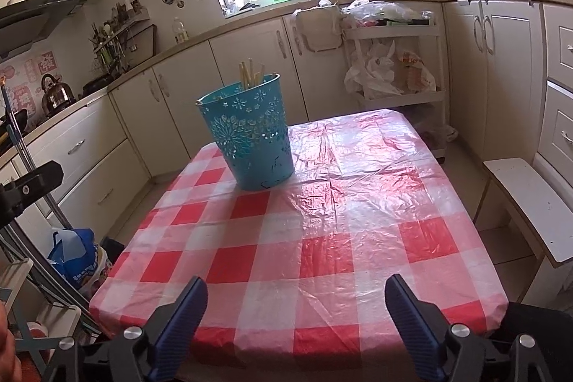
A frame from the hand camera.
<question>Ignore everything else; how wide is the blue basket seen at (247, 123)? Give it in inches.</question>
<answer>A gripper closing on the blue basket seen at (247, 123) needs an opening of about 4.2 inches.</answer>
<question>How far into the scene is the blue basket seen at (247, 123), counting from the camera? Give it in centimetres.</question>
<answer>The distance from the camera to the blue basket seen at (247, 123) is 33.0 centimetres.</answer>
